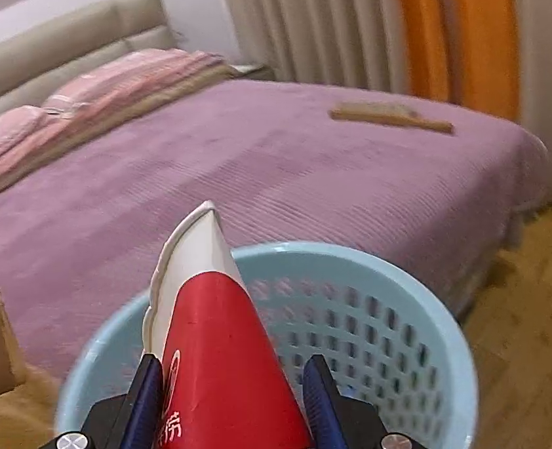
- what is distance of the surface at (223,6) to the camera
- About 240 centimetres.
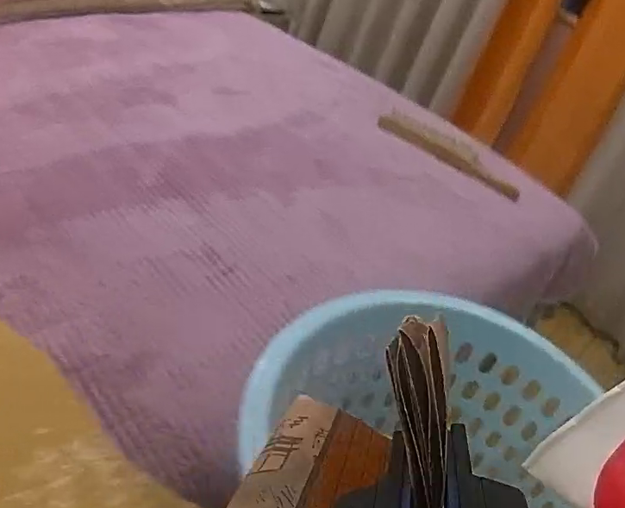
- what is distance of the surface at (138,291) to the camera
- About 54 centimetres.
